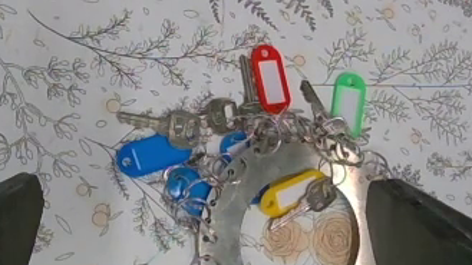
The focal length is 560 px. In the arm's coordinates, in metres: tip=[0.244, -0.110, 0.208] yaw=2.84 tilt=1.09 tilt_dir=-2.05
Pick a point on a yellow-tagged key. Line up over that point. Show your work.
Yellow-tagged key: at (287, 192)
Going straight down, the gripper lands at: (98, 210)
Offset right in the picture ≈ 0.121 m
Offset up in the picture ≈ 0.014 m
Picture right, in the arm's axes = (cos(yaw), sin(yaw)) = (cos(2.84), sin(2.84)) = (-0.955, 0.297)
Picture up, in the arm's axes = (-sin(yaw), cos(yaw)) = (-0.297, -0.955)
Move = offset right × picture right + offset up × picture up = 0.121 × (-0.955, 0.297) + 0.014 × (-0.297, -0.955) = (-0.120, 0.023) m
Target = tip + move = (0.244, -0.110) + (-0.120, 0.023) = (0.124, -0.087) m
Distance to move = √((-0.120)² + 0.023²) = 0.122 m
Lined up before moving (within 0.02 m)? 0.122 ≥ 0.02, so no
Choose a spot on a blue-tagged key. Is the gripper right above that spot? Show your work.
Blue-tagged key: at (147, 156)
Going straight down, the gripper lands at: (98, 210)
Offset right in the picture ≈ 0.028 m
Offset up in the picture ≈ 0.033 m
Picture right, in the arm's axes = (cos(yaw), sin(yaw)) = (cos(2.84), sin(2.84)) = (-0.955, 0.297)
Picture up, in the arm's axes = (-sin(yaw), cos(yaw)) = (-0.297, -0.955)
Move = offset right × picture right + offset up × picture up = 0.028 × (-0.955, 0.297) + 0.033 × (-0.297, -0.955) = (-0.037, -0.023) m
Target = tip + move = (0.244, -0.110) + (-0.037, -0.023) = (0.207, -0.133) m
Distance to move = √((-0.037)² + (-0.023)²) = 0.044 m
Lined up (within 0.02 m)? 0.044 ≥ 0.02, so no
